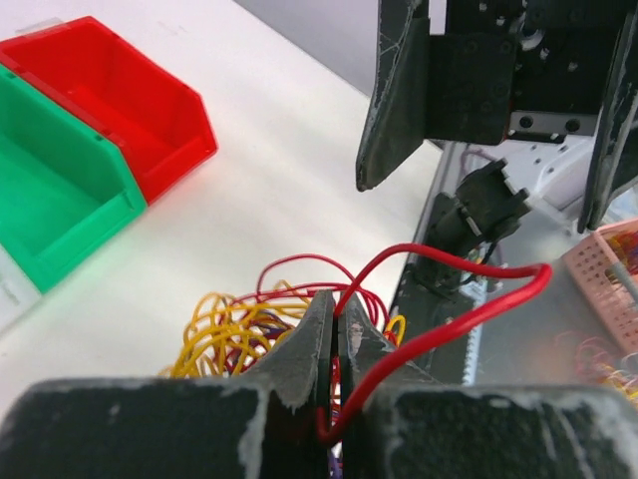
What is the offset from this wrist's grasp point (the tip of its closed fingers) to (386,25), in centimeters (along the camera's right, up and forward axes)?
(2.2, 10.6, 2.5)

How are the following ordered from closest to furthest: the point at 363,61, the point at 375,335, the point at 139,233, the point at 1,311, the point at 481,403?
the point at 481,403 < the point at 375,335 < the point at 1,311 < the point at 139,233 < the point at 363,61

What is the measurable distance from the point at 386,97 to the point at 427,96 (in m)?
0.057

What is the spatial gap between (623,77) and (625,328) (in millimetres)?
703

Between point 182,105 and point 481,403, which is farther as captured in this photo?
point 182,105

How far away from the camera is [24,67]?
0.418 meters

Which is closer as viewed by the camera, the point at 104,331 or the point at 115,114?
the point at 104,331

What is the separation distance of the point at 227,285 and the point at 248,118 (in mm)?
261

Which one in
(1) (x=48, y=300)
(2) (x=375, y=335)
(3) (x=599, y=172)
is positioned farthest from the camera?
(1) (x=48, y=300)

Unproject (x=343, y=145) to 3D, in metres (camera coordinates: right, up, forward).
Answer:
(0.038, 0.144, 0.658)

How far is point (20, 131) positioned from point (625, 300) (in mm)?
837

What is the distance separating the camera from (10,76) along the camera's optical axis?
382mm

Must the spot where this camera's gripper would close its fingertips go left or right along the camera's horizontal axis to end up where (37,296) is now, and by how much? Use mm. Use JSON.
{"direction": "left", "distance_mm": 223}

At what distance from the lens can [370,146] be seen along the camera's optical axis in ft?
0.520

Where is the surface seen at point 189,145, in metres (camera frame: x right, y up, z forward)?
(-0.138, 0.102, 0.471)

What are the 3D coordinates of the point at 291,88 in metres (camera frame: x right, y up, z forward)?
(-0.042, 0.237, 0.678)

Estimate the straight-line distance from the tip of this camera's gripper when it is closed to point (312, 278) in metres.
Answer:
0.351

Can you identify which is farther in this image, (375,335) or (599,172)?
(599,172)

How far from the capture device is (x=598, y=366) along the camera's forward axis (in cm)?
63.0

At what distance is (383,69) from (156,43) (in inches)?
21.08

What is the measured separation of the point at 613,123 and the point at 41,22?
624 millimetres

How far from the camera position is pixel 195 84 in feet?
1.931

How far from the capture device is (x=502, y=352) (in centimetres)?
56.4

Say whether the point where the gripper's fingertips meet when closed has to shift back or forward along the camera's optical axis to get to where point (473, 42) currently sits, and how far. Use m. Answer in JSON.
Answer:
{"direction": "forward", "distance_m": 0.041}

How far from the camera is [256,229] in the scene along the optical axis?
501 millimetres

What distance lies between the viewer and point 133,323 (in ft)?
1.274

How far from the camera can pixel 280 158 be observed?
582 mm
